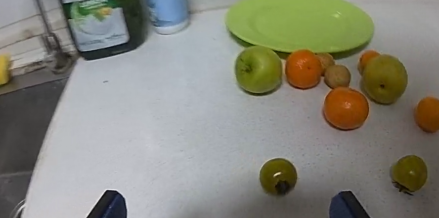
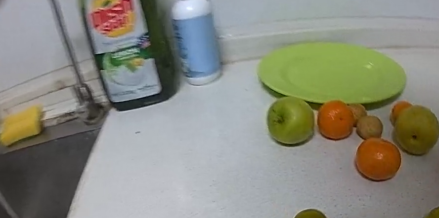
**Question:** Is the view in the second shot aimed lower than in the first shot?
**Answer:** no

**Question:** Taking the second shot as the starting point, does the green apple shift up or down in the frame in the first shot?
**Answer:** up

